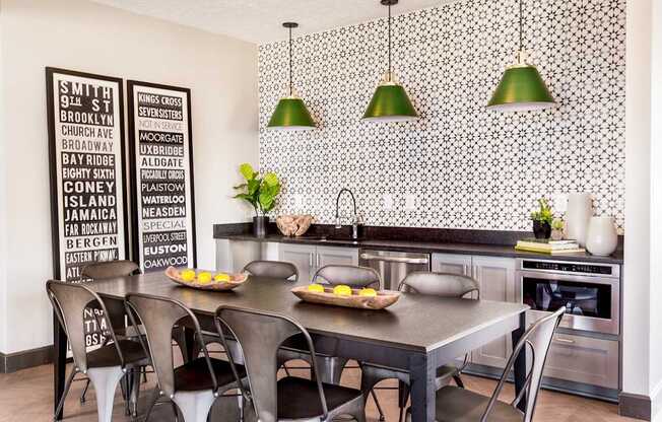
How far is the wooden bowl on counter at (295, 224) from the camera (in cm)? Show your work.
Endpoints: (276, 221), (313, 221)
True span ≈ 36.7 cm
Span in the image = 313 - 276 = 37 px
Focal length ≈ 590 px
Distance from the camera = focal length * true span / span in the image = 590 * 36.7 / 37 = 585.2 cm
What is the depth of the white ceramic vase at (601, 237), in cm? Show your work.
Endpoints: (602, 214), (602, 256)
True span ≈ 27.1 cm
Span in the image = 256 - 214 = 42 px
Distance from the camera = focal length * true span / span in the image = 590 * 27.1 / 42 = 380.7 cm
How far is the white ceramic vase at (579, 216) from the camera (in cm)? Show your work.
Endpoints: (586, 192), (580, 245)
True span ≈ 38.0 cm
Span in the image = sqrt((586 - 580)^2 + (245 - 192)^2) = 53 px
Distance from the camera = focal length * true span / span in the image = 590 * 38.0 / 53 = 423.0 cm
